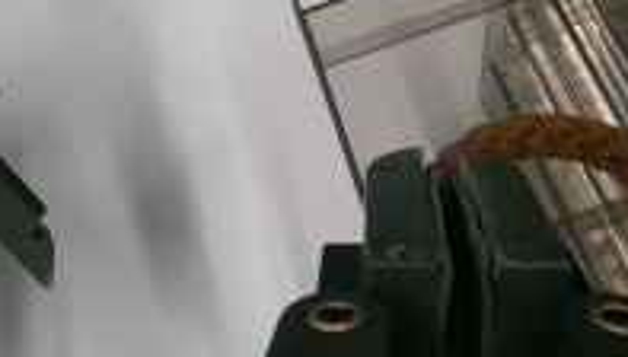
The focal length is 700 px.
* **camera depth of the surface at (90, 247):** 10.8 inches
* **the surface at (224, 52) distance from viewpoint:** 11.9 inches
* **the surface at (125, 323) depth from viewpoint:** 10.3 inches
* **depth at the surface at (202, 253):** 10.5 inches
* **the surface at (125, 148) distance from lens:** 11.4 inches
